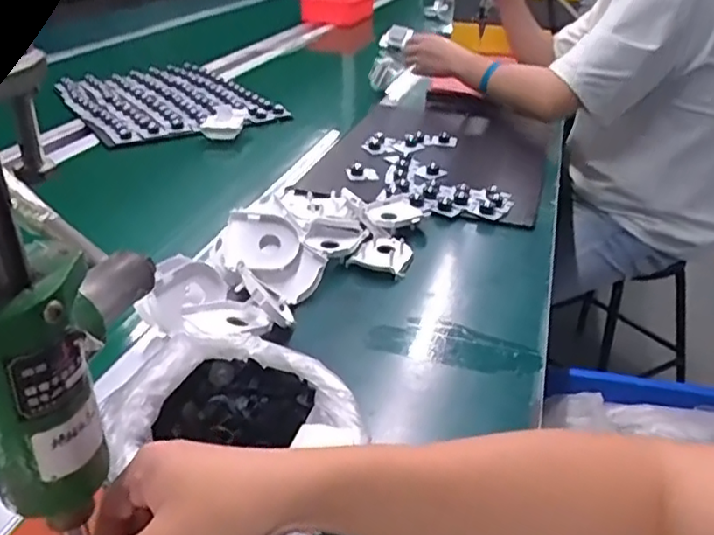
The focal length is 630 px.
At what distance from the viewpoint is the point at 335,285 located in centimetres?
72.0

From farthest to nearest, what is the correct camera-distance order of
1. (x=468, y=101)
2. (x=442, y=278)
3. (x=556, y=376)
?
(x=468, y=101)
(x=556, y=376)
(x=442, y=278)

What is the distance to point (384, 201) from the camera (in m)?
0.875

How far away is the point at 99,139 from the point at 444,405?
2.585 feet

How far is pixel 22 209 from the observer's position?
311 mm

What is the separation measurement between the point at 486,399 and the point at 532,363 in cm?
6.8

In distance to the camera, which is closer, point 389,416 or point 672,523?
point 672,523

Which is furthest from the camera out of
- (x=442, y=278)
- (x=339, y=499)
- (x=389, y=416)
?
(x=442, y=278)

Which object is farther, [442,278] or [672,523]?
[442,278]

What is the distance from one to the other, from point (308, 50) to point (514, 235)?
1.187 meters

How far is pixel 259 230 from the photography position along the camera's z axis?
26.94 inches

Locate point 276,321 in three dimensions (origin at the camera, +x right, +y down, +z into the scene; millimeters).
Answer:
(-78, 53, 616)

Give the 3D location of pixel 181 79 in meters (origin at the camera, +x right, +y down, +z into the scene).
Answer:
(-0.369, -0.394, 1.320)

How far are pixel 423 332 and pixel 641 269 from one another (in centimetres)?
76.3

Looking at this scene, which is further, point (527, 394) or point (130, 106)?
point (130, 106)

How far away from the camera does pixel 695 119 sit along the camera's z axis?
1.042m

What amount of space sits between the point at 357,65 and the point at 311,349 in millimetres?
1763

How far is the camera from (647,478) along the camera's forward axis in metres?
0.330

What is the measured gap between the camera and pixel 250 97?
1.234m

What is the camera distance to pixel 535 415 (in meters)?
0.550

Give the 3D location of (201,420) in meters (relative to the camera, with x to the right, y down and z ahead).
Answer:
(-0.116, 0.115, 0.470)

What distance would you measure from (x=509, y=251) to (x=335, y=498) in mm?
535

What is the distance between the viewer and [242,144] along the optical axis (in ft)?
3.628
